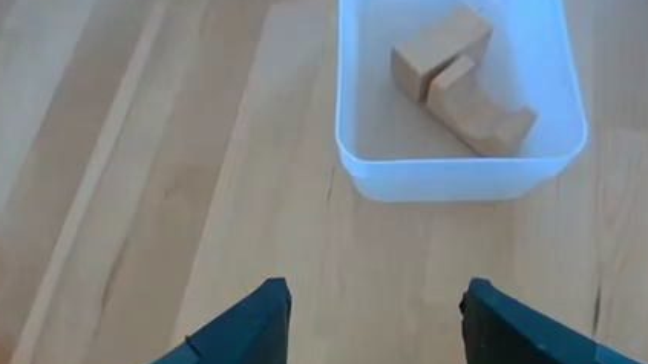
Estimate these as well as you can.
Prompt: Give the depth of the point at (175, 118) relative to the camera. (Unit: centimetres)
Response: ~35.5 centimetres

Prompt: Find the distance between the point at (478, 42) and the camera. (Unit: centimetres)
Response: ~32.8 centimetres

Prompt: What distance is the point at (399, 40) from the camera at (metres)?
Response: ~0.368 metres

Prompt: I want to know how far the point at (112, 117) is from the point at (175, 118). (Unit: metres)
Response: ~0.047 metres

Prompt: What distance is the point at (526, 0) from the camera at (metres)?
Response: ~0.347 metres

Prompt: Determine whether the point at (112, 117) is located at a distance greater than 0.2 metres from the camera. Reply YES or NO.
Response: YES

